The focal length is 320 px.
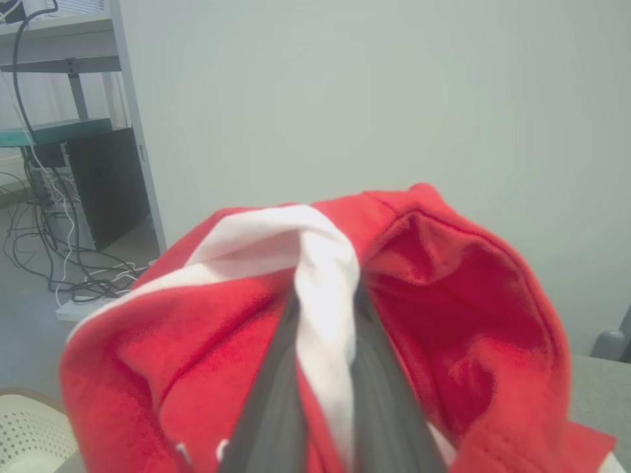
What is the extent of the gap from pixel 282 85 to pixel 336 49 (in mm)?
107

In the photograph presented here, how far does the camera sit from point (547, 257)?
1.689ft

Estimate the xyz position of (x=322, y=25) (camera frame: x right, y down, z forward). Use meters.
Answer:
(0.011, -0.329, 0.511)

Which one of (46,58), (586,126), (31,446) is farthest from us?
(46,58)

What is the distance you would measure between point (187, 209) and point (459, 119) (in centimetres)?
57.7

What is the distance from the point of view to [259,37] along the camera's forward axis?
0.550 m

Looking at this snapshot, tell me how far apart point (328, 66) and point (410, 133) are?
17.2 centimetres

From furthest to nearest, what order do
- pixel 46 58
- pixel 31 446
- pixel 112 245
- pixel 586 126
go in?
pixel 112 245 > pixel 46 58 > pixel 31 446 > pixel 586 126

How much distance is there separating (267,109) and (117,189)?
3.984ft

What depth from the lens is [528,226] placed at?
0.509 metres

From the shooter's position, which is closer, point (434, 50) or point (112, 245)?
point (434, 50)

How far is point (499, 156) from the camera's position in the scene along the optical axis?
1.609ft

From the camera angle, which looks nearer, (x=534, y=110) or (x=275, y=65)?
(x=534, y=110)

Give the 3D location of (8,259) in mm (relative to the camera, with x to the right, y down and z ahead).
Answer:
(-1303, 99, 1389)

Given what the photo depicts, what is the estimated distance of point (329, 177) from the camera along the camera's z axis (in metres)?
0.598

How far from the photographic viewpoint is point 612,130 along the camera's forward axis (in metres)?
0.428

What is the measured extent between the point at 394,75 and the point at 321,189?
0.226 meters

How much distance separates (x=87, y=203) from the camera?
122.2cm

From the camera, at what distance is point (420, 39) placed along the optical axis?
47.4 cm

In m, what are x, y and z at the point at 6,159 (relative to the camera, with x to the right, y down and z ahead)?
(-1.562, -0.392, 1.669)

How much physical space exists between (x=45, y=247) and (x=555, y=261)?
1796mm

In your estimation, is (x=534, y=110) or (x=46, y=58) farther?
(x=46, y=58)

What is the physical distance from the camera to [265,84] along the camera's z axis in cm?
57.5
